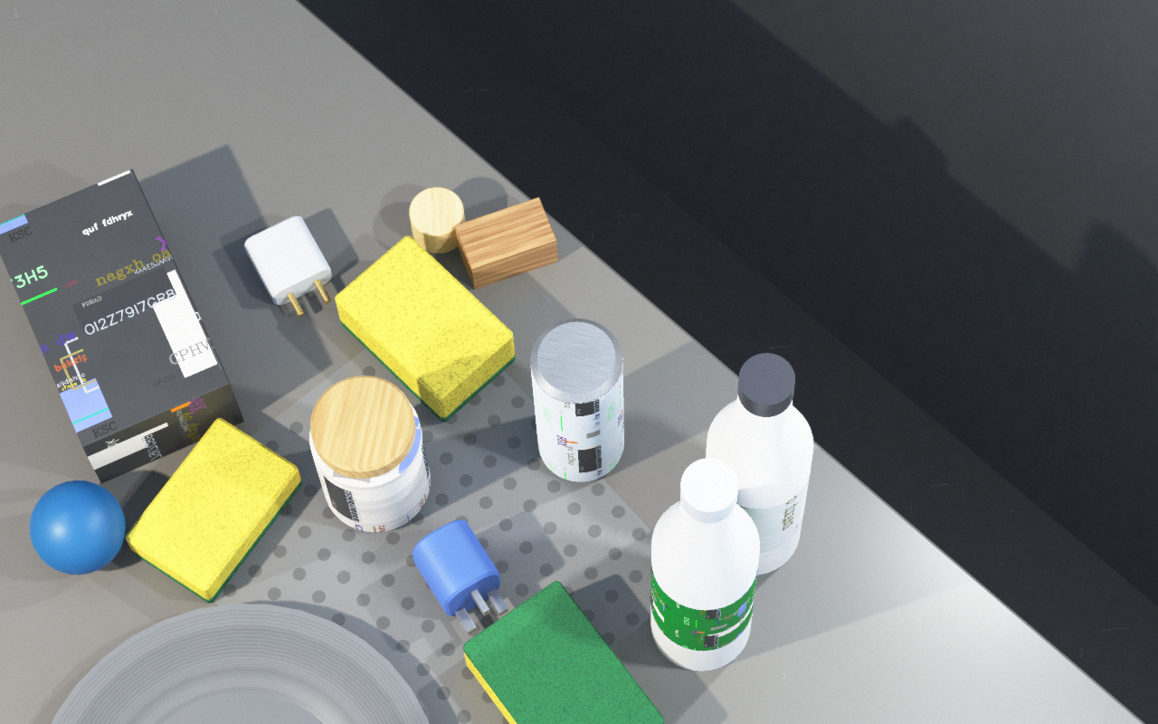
Operator: What distance is the ball at (77, 527) from the camera at?
Robot: 5.2 ft
Operator: How far is the bottle at (704, 570) from me, looking through this camera?
Robot: 4.8 ft
Operator: how far away is point (441, 112) from the camera in this shot
Robot: 8.2 ft
Operator: How far off is point (680, 662) from whoever took this picture?
Robot: 5.2 ft
Operator: For this image, determine the depth of the sponge at (425, 328).
Robot: 5.4 ft
Operator: How far away does the can at (578, 399) sit from the point where this was shot?
Robot: 5.0 ft
